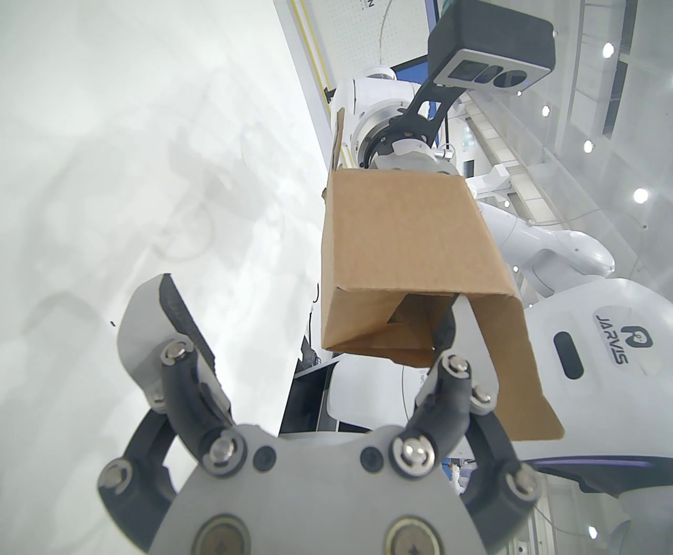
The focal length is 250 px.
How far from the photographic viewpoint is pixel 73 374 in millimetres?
150

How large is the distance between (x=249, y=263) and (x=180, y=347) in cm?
27.3

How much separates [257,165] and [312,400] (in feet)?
2.153

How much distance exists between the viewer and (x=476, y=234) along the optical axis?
0.395ft

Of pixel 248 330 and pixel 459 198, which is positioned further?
pixel 248 330

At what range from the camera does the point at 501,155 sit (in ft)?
15.936

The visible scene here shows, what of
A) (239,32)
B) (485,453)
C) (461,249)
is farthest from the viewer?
(239,32)

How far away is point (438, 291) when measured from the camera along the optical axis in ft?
0.337

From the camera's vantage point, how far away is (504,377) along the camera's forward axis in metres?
0.114

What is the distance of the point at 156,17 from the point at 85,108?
0.476 feet

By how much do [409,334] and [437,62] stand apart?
0.534 feet

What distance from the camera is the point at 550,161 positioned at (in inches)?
160.22

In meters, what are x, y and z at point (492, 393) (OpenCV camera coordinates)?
(0.055, 0.036, 0.079)

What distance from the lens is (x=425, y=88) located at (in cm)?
18.5

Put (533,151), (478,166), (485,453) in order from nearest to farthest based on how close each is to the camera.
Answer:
(485,453)
(533,151)
(478,166)

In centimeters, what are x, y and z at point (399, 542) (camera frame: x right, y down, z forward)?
(1.5, 4.9, 4.4)

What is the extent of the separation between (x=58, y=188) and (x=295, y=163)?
406 mm

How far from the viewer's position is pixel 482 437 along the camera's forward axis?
0.071 metres

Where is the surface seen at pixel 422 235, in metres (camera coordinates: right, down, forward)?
(0.047, -0.022, 0.118)

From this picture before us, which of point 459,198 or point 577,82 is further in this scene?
point 577,82

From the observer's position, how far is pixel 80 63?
16.1cm

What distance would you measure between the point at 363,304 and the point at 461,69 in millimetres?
146

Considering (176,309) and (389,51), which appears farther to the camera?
(389,51)
